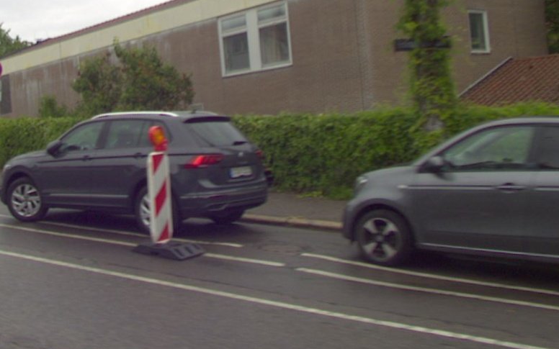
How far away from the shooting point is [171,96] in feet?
56.3

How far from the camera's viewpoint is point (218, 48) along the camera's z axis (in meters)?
25.9

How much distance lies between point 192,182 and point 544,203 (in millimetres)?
3854

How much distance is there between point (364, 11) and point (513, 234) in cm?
1530

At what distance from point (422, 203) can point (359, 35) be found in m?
14.9

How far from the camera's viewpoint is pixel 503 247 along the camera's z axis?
24.5 ft

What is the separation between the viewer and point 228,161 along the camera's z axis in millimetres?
9536

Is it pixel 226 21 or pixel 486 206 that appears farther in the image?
pixel 226 21

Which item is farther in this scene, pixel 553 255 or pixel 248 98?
pixel 248 98

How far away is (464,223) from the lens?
7583mm

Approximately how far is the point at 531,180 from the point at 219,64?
19.5m

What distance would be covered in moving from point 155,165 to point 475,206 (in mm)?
3305

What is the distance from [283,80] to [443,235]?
16786 mm

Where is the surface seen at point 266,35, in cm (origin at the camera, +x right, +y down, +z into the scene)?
(-46, -457, 2471)

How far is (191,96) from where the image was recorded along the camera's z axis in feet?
55.7

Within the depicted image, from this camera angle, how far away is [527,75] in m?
25.7

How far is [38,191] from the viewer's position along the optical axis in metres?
10.5

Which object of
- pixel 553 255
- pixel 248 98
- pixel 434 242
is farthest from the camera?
pixel 248 98

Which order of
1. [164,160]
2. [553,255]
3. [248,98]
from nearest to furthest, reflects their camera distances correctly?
[553,255], [164,160], [248,98]

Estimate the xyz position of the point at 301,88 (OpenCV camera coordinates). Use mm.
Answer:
(633, -2659, 23617)

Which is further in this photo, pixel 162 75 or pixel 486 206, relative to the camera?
pixel 162 75

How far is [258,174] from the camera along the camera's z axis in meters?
10.1

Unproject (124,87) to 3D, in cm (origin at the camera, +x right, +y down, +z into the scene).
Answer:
(-345, -189, 1584)
